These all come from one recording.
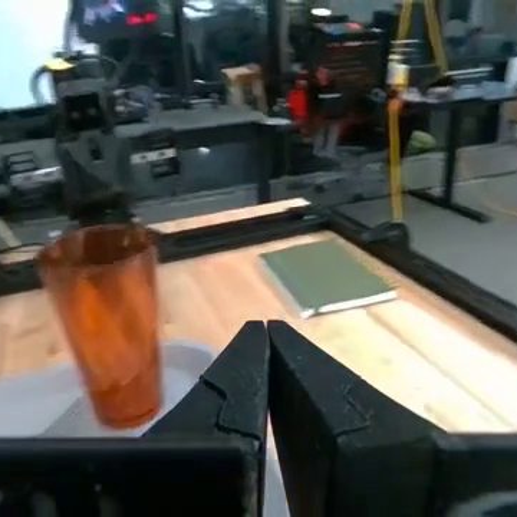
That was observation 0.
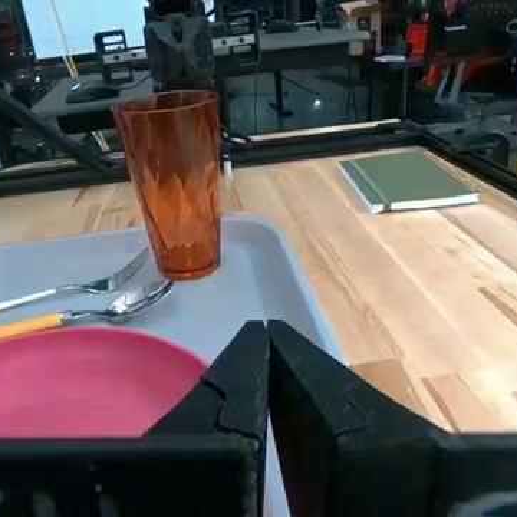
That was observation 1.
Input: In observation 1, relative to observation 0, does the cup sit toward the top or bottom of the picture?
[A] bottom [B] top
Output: B
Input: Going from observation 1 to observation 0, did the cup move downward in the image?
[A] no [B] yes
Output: B
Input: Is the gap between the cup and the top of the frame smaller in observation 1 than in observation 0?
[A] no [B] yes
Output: B
